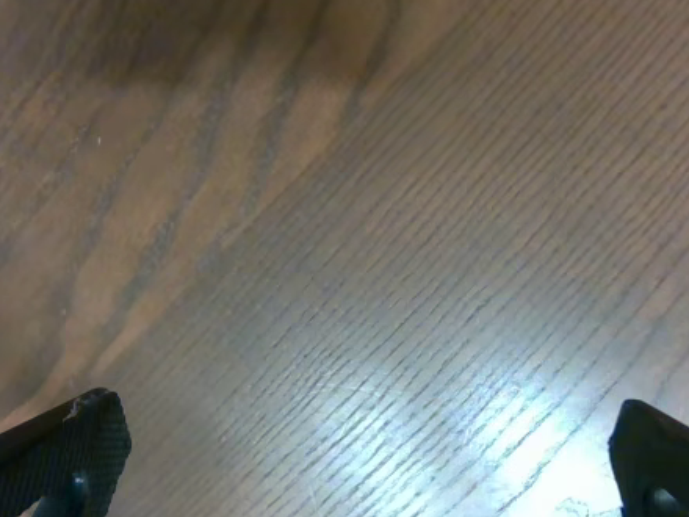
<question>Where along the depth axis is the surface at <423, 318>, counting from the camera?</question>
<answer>Approximately 20.2 cm</answer>
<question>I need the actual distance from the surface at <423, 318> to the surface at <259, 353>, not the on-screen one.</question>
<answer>Approximately 6.7 cm</answer>
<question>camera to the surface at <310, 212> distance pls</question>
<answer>Approximately 19.4 cm</answer>
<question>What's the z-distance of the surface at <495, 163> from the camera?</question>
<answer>Approximately 18.8 cm</answer>
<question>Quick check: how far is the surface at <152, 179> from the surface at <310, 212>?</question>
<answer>Approximately 6.1 cm</answer>
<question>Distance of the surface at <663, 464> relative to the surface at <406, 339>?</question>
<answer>Approximately 12.9 cm</answer>
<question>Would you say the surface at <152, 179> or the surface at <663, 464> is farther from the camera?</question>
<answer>The surface at <152, 179></answer>
